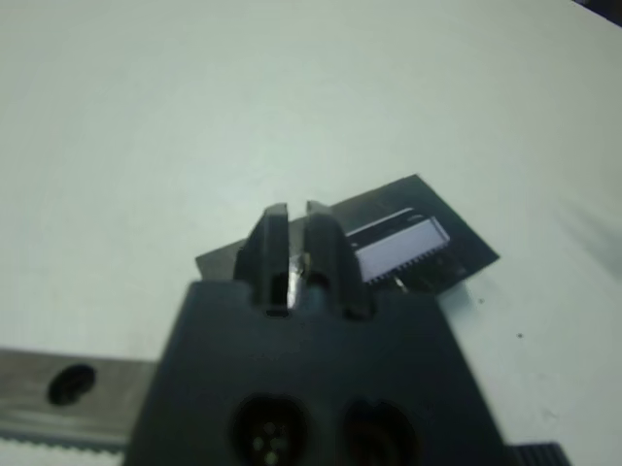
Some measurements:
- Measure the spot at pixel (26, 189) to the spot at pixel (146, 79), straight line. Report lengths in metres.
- 0.119 m.
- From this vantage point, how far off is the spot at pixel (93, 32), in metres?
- 0.250 m.
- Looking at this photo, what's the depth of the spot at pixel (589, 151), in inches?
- 8.5 in.
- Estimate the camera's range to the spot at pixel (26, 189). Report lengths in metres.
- 0.145 m.
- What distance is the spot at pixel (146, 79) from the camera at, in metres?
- 0.214 m.
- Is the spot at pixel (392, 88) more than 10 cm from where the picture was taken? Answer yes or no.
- Yes.
